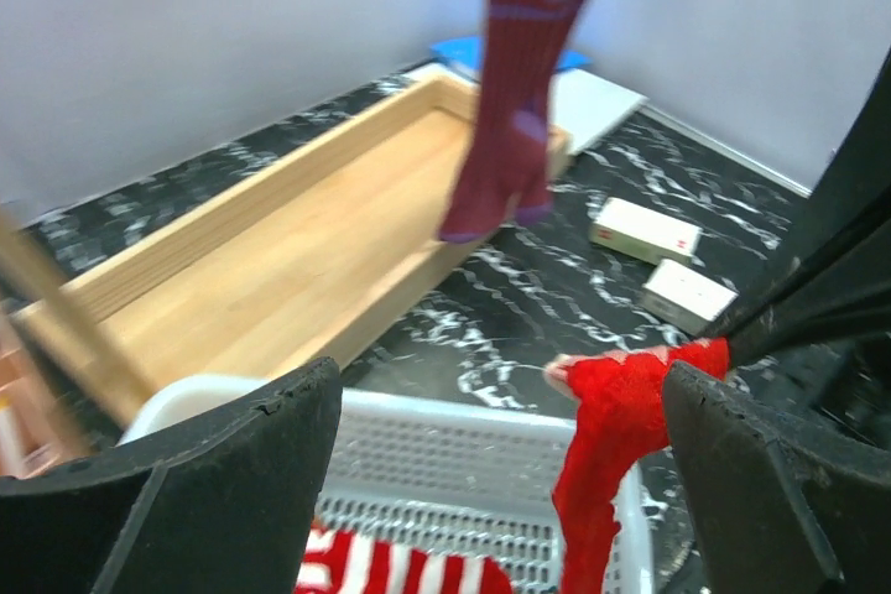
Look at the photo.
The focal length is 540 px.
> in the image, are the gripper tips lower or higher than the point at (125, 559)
higher
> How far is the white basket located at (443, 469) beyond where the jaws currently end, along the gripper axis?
around 8.4 cm
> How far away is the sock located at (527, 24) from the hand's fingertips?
around 31.2 cm
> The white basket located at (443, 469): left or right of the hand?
left
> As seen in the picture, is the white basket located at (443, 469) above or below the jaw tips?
below
